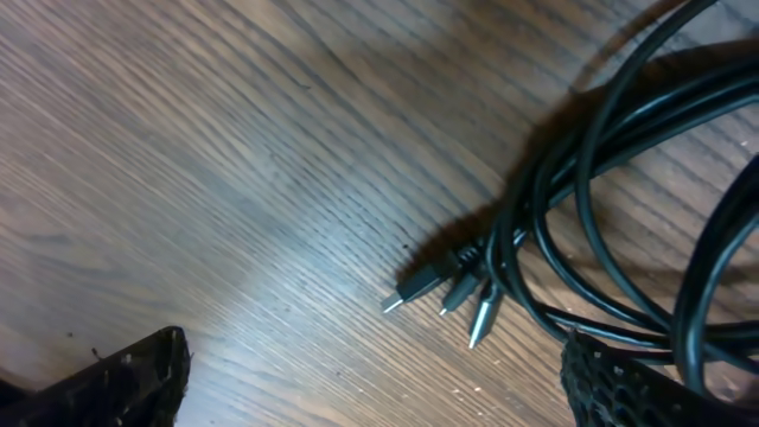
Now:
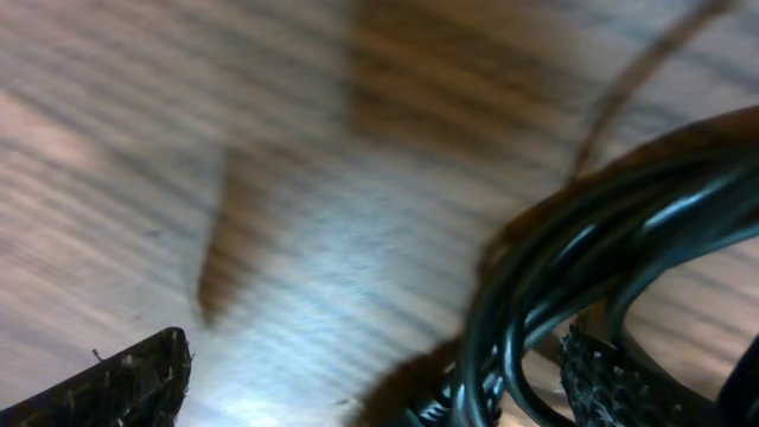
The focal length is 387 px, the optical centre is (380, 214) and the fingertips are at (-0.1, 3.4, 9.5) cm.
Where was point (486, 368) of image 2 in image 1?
[519, 219]
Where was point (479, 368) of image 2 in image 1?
[513, 218]
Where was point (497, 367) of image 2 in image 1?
[526, 219]
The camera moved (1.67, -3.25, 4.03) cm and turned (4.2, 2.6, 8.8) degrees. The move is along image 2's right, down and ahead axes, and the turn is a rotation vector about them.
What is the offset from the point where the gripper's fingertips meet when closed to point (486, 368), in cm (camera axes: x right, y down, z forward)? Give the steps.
Match in image 1: (519, 219)
Lens distortion: small
Without the rotation = (519, 219) rotated by (-4.2, -2.6, -8.8) degrees = (501, 227)
Disparity in y = 227 − 368 = -141 px
Pixels from centre = 227 − 214 = 13 px
Depth = (focal length × move down − pixels from centre × move ahead) / disparity = (387 × (-3.25) − 13 × 4.03) / (-141) = (-1257.75 − 52.39) / (-141) = -1310.14 / (-141) = 9.3 cm
Right of the camera = (x − centre x) × depth / focal length = (486 − 380) × 9.3 / 387 = 2.5 cm
Down from the camera = (y − centre y) × depth / focal length = (368 − 214) × 9.3 / 387 = 3.7 cm
Offset = (right, down, depth) − fingertips = (2.5, 3.7, 9.3) − (-0.1, 3.4, 9.5) = (2.6, 0.3, -0.2) cm
Would the fingertips close on that exact spot? maybe
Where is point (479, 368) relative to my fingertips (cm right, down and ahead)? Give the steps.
Match in image 1: (513, 218)
Lens distortion: small
Without the rotation = (513, 218) rotated by (-4.2, -2.6, -8.8) degrees = (495, 227)
Disparity in y = 227 − 368 = -141 px
Pixels from centre = 227 − 214 = 13 px
Depth = (focal length × move down − pixels from centre × move ahead) / disparity = (387 × (-3.25) − 13 × 4.03) / (-141) = (-1257.75 − 52.39) / (-141) = -1310.14 / (-141) = 9.3 cm
Right of the camera = (x − centre x) × depth / focal length = (479 − 380) × 9.3 / 387 = 2.4 cm
Down from the camera = (y − centre y) × depth / focal length = (368 − 214) × 9.3 / 387 = 3.7 cm
Offset = (right, down, depth) − fingertips = (2.4, 3.7, 9.3) − (-0.1, 3.4, 9.5) = (2.5, 0.3, -0.2) cm
Would the fingertips close on that exact spot? maybe
